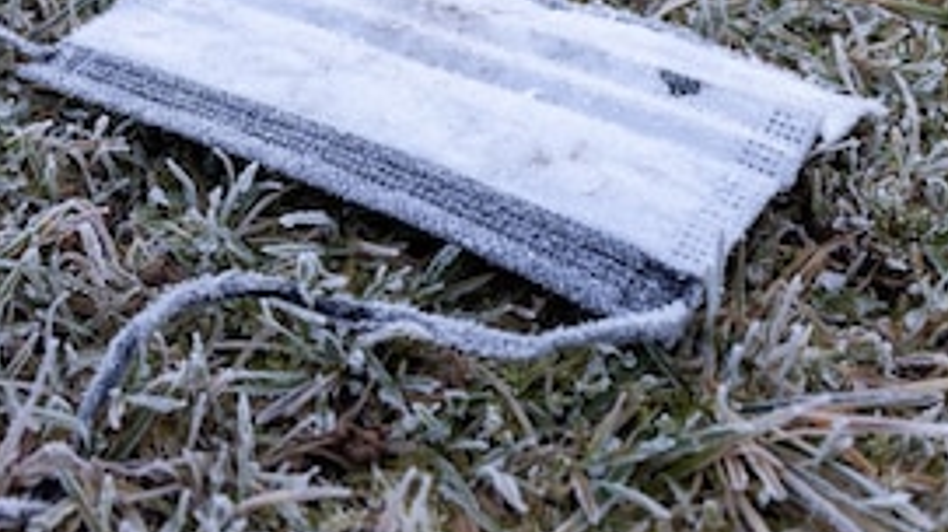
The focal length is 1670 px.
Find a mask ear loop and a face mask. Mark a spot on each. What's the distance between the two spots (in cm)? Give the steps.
Mask ear loop: at (372, 327), depth ≈ 30.9 cm
Face mask: at (449, 127), depth ≈ 33.9 cm
Difference across the image ≈ 4.1 cm
Depth difference = 33.9 - 30.9 = 3.0 cm
Total distance = √(difference across the image² + depth difference²) = √(4.1² + 3.0²) = 5.1 cm
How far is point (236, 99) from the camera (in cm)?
35.3
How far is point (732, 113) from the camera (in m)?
0.338
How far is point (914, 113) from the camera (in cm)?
35.2
